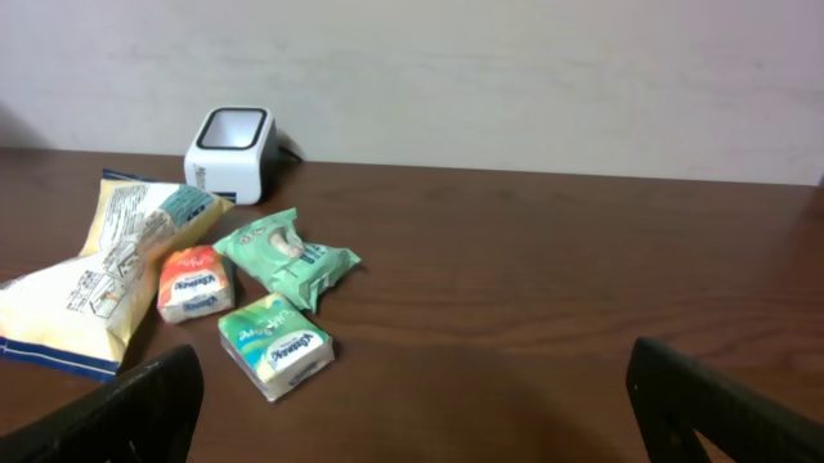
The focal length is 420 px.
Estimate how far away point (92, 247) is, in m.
0.369
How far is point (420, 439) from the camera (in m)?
0.253
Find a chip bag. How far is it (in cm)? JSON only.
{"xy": [72, 308], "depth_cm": 28.1}
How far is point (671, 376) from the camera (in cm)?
8.0
